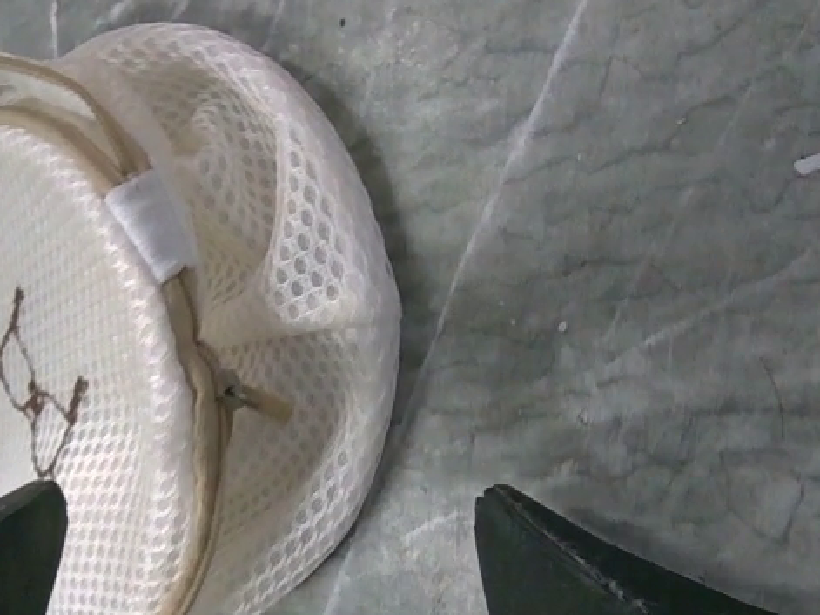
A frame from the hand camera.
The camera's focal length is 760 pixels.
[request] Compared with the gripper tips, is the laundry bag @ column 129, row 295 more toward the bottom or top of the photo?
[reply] Top
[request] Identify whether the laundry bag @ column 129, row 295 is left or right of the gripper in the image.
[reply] Left
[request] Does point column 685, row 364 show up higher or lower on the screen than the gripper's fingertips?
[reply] Higher
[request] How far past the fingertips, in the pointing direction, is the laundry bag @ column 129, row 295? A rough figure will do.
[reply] Approximately 0.04 metres
